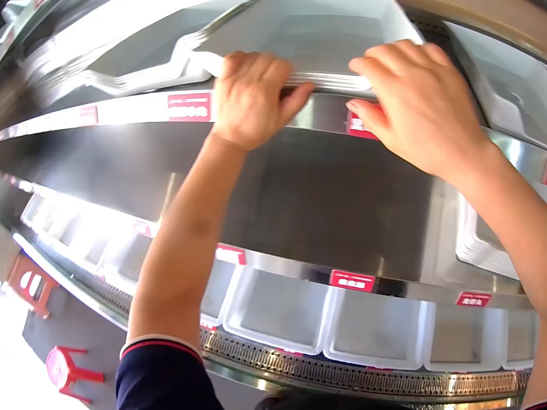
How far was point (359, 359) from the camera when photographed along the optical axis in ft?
1.96

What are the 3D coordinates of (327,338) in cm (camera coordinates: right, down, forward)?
(13.7, 35.3, 62.0)

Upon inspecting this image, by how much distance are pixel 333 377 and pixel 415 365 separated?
248 mm

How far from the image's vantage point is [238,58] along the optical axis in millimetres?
248

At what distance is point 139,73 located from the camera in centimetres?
34.2

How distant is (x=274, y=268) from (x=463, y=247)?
0.37 m

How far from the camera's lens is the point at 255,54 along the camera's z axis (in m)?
0.25

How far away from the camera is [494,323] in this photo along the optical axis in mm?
529

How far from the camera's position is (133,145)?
2389 mm

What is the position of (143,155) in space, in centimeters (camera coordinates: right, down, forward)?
(-140.7, -53.1, 254.6)

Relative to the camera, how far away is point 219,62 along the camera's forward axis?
252 millimetres

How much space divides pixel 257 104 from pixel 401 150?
15.0 cm

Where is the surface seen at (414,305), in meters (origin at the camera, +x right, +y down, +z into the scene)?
(0.426, 0.308, 0.673)

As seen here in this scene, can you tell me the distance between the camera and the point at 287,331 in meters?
0.75

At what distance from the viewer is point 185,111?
13.51 inches

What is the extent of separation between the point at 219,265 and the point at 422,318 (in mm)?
637
